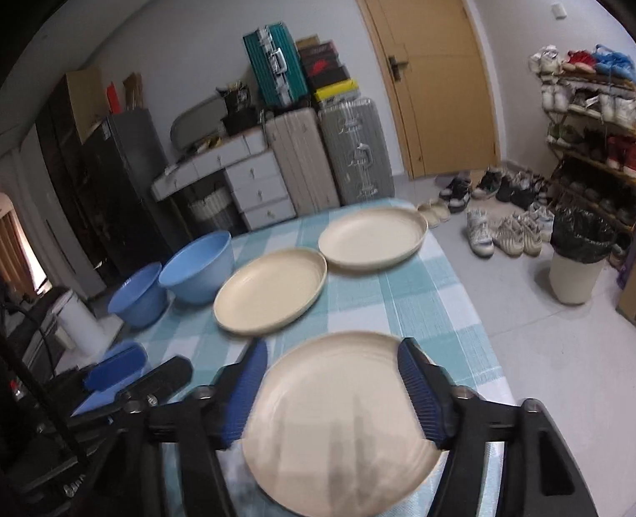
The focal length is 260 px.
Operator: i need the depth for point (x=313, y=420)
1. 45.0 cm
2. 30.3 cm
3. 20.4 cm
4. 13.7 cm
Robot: 3.
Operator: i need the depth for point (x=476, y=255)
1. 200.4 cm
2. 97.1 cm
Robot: 2.
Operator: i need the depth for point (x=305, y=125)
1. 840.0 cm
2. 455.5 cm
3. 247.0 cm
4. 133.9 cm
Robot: 4.
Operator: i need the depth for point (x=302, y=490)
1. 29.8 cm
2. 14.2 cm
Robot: 2.
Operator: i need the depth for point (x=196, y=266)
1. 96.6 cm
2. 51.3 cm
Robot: 2.
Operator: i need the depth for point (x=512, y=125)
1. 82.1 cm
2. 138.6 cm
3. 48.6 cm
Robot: 2.
